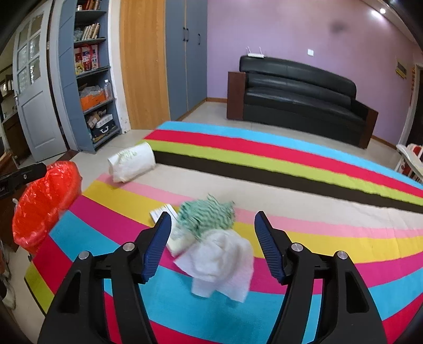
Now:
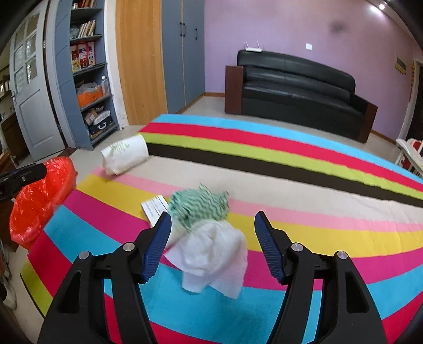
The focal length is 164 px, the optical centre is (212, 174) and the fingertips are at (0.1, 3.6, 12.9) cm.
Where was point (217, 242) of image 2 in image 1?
[226, 251]
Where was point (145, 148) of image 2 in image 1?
[151, 156]
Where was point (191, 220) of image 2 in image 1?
[201, 230]
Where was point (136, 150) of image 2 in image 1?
[143, 158]
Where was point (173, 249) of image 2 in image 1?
[182, 256]
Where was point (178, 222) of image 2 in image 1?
[188, 231]
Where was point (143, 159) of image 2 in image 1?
[150, 167]
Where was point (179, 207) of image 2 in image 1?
[189, 217]
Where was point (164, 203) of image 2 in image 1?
[173, 211]
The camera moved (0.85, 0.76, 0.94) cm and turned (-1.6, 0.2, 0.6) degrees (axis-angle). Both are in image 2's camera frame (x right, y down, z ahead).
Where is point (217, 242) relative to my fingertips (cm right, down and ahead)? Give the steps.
In image 1: (226, 251)
Lens distortion: small
Without the rotation = (226, 251) rotated by (1.6, -0.2, -0.6) degrees = (226, 245)
Parallax in x = 226 - 217 = 9 px, too small to triangulate
Estimated depth ≈ 12.5 cm
Right of the camera ≈ 0.3 cm
Down from the camera ≈ 5.5 cm
Offset = (right, down, depth) - fingertips = (0.3, 5.5, 12.5) - (0.1, 3.6, 12.9) = (0.2, 1.9, -0.4) cm
Would the fingertips close on that exact spot? maybe
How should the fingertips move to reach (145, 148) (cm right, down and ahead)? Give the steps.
In image 1: (151, 156)
Lens distortion: small
Without the rotation = (151, 156) rotated by (1.6, -0.2, -0.6) degrees = (150, 152)
Parallax in x = 150 - 145 = 5 px, too small to triangulate
Estimated depth ≈ 27.1 cm
Right of the camera ≈ -12.1 cm
Down from the camera ≈ -4.7 cm
Offset = (right, down, depth) - fingertips = (-12.1, -4.7, 27.1) - (0.1, 3.6, 12.9) = (-12.2, -8.3, 14.2) cm
Would the fingertips close on that exact spot? no
